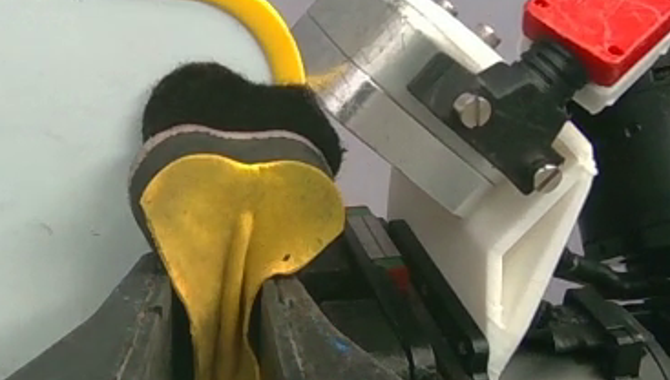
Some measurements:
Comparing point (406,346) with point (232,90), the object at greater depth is point (406,346).
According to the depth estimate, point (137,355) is 3.7 inches from the camera.
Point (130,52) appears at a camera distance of 5.4 inches.
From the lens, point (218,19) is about 5.6 inches away.
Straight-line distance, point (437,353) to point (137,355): 3.1 inches.
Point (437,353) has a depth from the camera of 6.3 inches.
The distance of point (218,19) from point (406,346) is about 2.8 inches.
